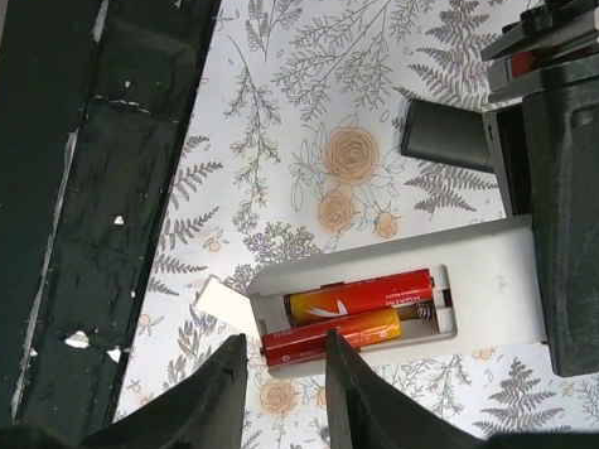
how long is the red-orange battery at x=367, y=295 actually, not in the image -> Around 4.4cm.
